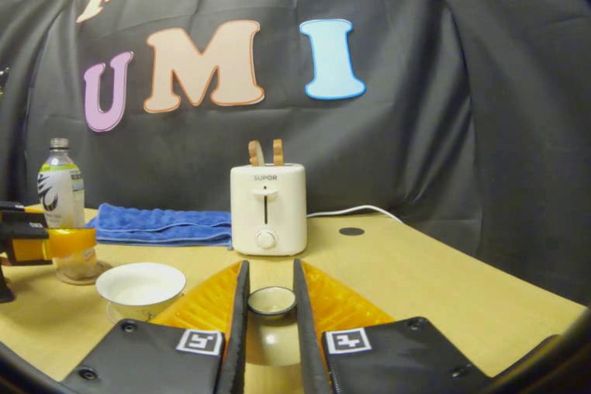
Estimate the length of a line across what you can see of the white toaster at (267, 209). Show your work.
Physical size ≈ 13.2 cm
Edges: (231, 210), (305, 209)
Size in the image = √((305 − 231)² + (210 − 209)²) = 74 px
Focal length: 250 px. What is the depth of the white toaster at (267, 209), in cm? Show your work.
Distance = focal length × physical size ÷ size in the image = 250 × 13.2 ÷ 74 = 44.6 cm
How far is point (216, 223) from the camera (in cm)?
55.2
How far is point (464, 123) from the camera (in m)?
0.660
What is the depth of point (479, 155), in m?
0.640
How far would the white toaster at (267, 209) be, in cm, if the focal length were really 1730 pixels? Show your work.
Distance = focal length × physical size ÷ size in the image = 1730 × 13.2 ÷ 74 = 308.6 cm
